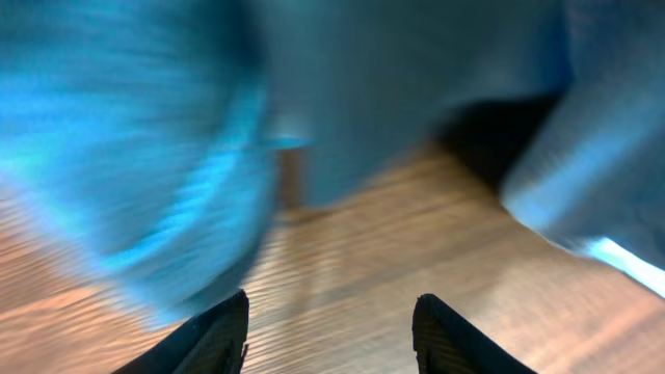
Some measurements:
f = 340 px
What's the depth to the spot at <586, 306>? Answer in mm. 254
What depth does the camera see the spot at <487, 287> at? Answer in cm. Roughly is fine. 26
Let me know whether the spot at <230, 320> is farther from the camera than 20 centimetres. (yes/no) no
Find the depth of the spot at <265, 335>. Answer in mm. 255
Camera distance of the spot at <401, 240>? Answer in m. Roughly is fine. 0.27
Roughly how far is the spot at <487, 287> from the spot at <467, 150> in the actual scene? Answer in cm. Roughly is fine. 12
